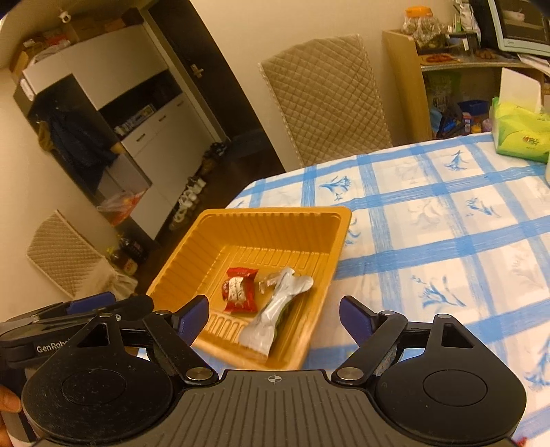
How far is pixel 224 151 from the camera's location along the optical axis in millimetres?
2908

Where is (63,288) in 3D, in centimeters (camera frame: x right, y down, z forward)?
(-154.4, 37.0, 138.2)

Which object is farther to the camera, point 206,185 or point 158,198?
point 206,185

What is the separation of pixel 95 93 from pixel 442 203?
2373 millimetres

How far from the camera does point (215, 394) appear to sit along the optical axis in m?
0.05

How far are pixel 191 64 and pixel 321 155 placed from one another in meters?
2.43

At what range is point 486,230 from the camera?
0.26 m

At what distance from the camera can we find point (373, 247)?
1.064ft

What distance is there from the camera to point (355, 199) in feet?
1.31

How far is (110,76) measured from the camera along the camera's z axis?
1601 mm

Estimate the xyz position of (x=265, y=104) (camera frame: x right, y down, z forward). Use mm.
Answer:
(-47, -676, 1175)

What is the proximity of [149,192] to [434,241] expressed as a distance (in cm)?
220.5

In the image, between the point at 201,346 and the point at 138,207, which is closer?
the point at 201,346

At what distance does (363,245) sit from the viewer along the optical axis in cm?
33.4

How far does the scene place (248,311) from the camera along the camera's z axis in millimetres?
338

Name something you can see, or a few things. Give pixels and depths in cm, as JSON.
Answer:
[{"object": "silver-white packet", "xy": [275, 309], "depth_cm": 29.9}, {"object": "tray", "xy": [275, 213], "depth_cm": 35.9}]

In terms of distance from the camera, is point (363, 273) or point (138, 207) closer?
point (363, 273)

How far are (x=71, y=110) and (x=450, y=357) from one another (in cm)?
242.4
